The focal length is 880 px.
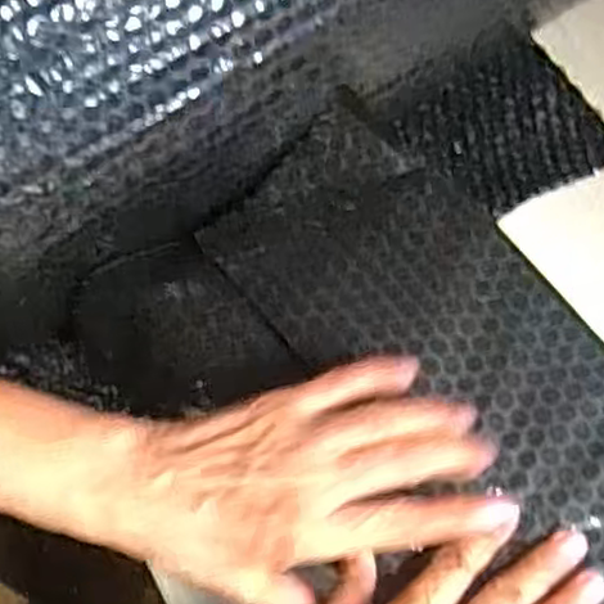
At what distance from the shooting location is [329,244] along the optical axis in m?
0.462

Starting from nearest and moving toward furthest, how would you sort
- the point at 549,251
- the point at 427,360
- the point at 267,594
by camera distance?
the point at 267,594
the point at 427,360
the point at 549,251

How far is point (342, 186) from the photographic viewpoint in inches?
19.13

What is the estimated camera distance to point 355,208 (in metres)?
0.473

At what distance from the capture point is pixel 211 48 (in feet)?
1.435

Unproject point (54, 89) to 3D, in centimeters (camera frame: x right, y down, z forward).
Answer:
(-10.9, -9.2, 41.8)

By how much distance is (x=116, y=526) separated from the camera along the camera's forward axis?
1.154 ft

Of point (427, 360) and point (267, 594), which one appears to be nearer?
point (267, 594)

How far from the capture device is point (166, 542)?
354 mm

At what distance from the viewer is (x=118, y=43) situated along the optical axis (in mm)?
422

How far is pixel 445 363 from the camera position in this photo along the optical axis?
428 millimetres

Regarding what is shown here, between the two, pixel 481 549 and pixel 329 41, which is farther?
pixel 329 41

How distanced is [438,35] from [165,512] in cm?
30.2

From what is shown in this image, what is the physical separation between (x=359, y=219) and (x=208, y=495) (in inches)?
7.17

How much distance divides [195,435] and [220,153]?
16.8 centimetres

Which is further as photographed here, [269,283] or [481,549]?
[269,283]

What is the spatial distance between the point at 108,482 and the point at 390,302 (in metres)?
0.167

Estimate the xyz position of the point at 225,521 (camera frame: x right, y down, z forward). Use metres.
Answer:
(-0.031, 0.088, 0.347)

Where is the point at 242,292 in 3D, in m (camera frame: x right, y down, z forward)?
(-0.030, -0.004, 0.456)

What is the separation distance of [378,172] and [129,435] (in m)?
0.208

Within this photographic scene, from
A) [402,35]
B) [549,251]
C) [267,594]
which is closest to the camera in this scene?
[267,594]

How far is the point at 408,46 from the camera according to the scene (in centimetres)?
49.3
